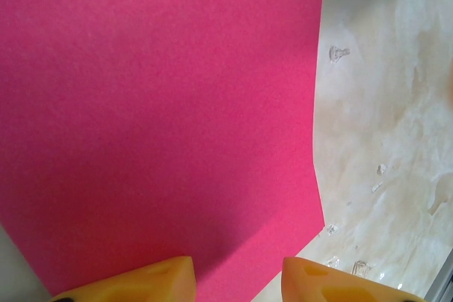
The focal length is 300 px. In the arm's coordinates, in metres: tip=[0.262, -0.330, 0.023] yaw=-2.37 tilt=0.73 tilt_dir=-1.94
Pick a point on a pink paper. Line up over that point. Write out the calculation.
Pink paper: pixel (157, 99)
Going straight down, the gripper lands at: (219, 258)
Gap right in the picture: about -0.021 m
Gap up in the picture: about 0.052 m
Picture right, in the arm's axes = (cos(yaw), sin(yaw)) = (cos(-2.37), sin(-2.37)) = (-0.717, -0.697)
Picture up, in the arm's axes = (-sin(yaw), cos(yaw)) = (0.697, -0.717)
Move = gap right * picture right + gap up * picture up = -0.021 * (-0.717, -0.697) + 0.052 * (0.697, -0.717) = (0.051, -0.023) m
New position = tip + move = (0.262, -0.330) + (0.051, -0.023) = (0.313, -0.353) m
Distance to move = sqrt(0.051^2 + (-0.023)^2) = 0.056 m
Lined up already (within 0.02 m)? 0.056 >= 0.02, so no
